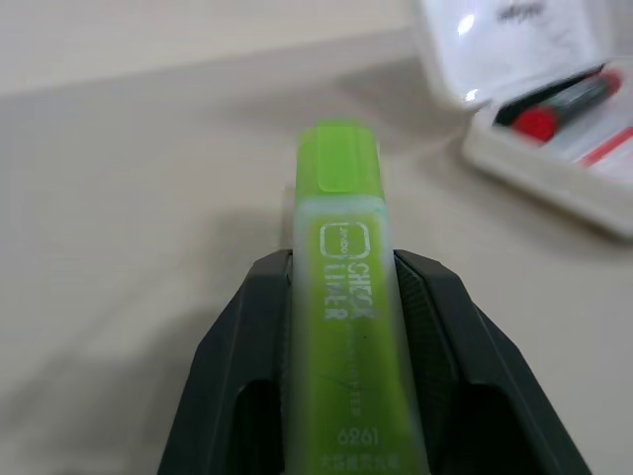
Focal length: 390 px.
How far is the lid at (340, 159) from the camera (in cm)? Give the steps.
Real span ~ 2.4 cm
Edge pixels: (298, 161), (377, 159)
Span in the image = sqrt((377 - 298)**2 + (161 - 159)**2) = 79 px
Distance = focal length * real span / span in the image = 390 * 2.4 / 79 = 11.8 cm
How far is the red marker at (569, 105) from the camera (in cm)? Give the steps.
Real span ~ 1.5 cm
Edge pixels: (562, 92), (576, 119)
Span in the image = sqrt((576 - 562)**2 + (119 - 92)**2) = 30 px
Distance = focal length * real span / span in the image = 390 * 1.5 / 30 = 19.5 cm
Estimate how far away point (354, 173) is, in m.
0.11
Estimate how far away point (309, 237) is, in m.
0.10
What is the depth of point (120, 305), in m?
0.11
